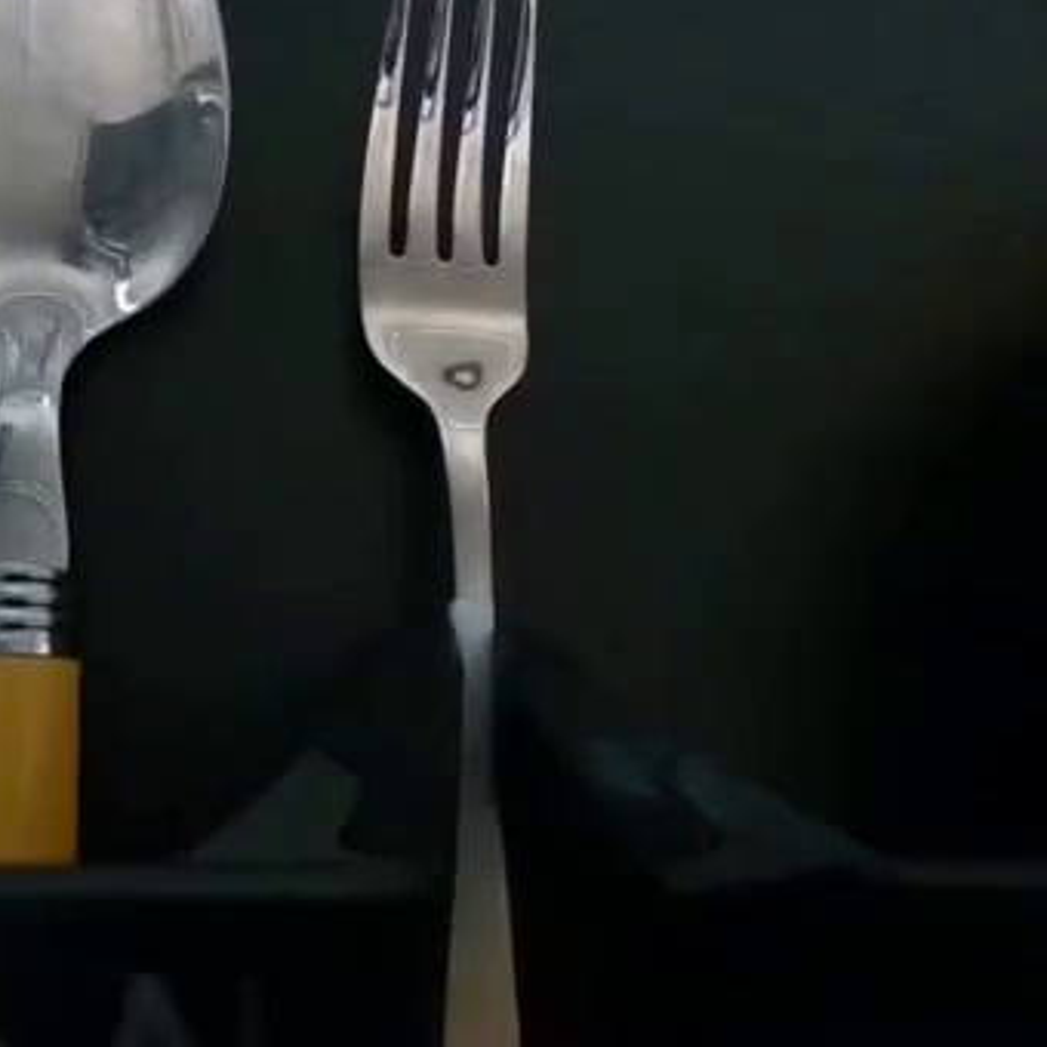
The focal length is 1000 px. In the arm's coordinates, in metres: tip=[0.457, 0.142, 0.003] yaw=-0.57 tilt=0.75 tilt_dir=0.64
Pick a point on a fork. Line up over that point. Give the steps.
Fork: pixel (448, 315)
Where the gripper would land: (451, 688)
Offset right in the picture ≈ -0.003 m
Offset up in the picture ≈ 0.045 m
Picture right, in the arm's axes = (cos(yaw), sin(yaw)) = (cos(-0.57), sin(-0.57)) = (0.842, -0.540)
Picture up, in the arm's axes = (-sin(yaw), cos(yaw)) = (0.540, 0.842)
Move = offset right * picture right + offset up * picture up = -0.003 * (0.842, -0.540) + 0.045 * (0.540, 0.842) = (0.022, 0.040) m
Goal = tip + move = (0.457, 0.142) + (0.022, 0.040) = (0.479, 0.182) m
Distance to move = sqrt(0.022^2 + 0.040^2) = 0.046 m
Lined up already (within 0.02 m)? 0.046 >= 0.02, so no
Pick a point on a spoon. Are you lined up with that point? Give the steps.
Spoon: pixel (26, 309)
Where the gripper would land: (451, 688)
Offset right in the picture ≈ -0.052 m
Offset up in the picture ≈ 0.039 m
Picture right, in the arm's axes = (cos(yaw), sin(yaw)) = (cos(-0.57), sin(-0.57)) = (0.842, -0.540)
Picture up, in the arm's axes = (-sin(yaw), cos(yaw)) = (0.540, 0.842)
Move = offset right * picture right + offset up * picture up = -0.052 * (0.842, -0.540) + 0.039 * (0.540, 0.842) = (-0.023, 0.061) m
Goal = tip + move = (0.457, 0.142) + (-0.023, 0.061) = (0.434, 0.203) m
Distance to move = sqrt((-0.023)^2 + 0.061^2) = 0.065 m
Lined up (within 0.02 m)? 0.065 >= 0.02, so no
